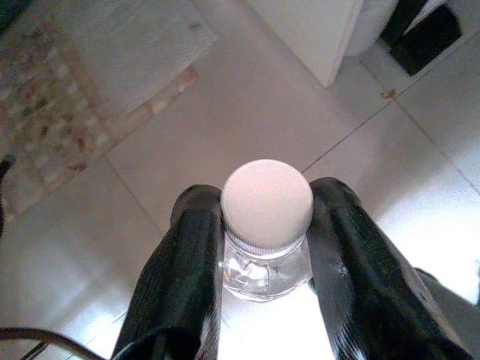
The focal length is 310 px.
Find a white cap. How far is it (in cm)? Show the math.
Location: (267, 196)
Opposite edges: (267, 160), (267, 253)
Size in pixels = 253 - 160 = 93 px
True size: about 2.7 cm
Depth = focal length * true size / size in pixels = 310 * 2.7 / 93 = 9.0 cm
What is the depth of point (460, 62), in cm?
61.1
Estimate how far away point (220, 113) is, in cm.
69.9
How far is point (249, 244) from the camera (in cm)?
8.2
